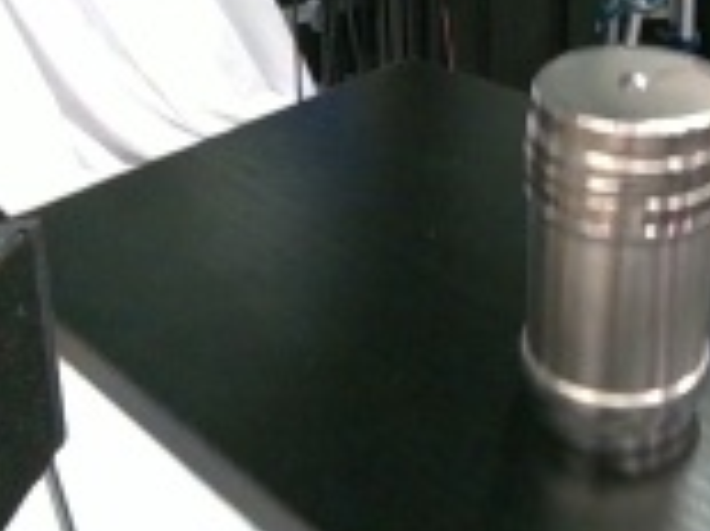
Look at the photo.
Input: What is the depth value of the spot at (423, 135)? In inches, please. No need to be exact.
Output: 14
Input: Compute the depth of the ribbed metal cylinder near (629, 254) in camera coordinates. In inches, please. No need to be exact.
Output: 7
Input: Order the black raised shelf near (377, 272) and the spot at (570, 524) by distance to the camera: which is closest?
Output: spot at (570, 524)
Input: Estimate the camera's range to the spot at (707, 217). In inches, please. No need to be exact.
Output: 7
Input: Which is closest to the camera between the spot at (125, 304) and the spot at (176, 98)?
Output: spot at (125, 304)
